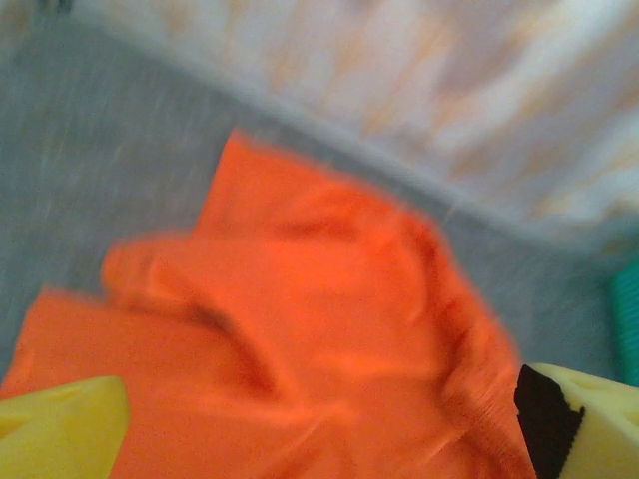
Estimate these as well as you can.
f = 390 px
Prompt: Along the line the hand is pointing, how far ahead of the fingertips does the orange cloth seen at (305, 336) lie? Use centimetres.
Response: 22.9 cm

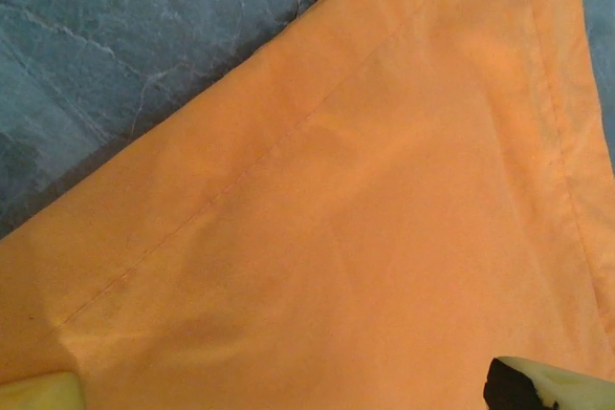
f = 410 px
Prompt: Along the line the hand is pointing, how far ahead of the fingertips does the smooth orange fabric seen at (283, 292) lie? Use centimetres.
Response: 3.7 cm

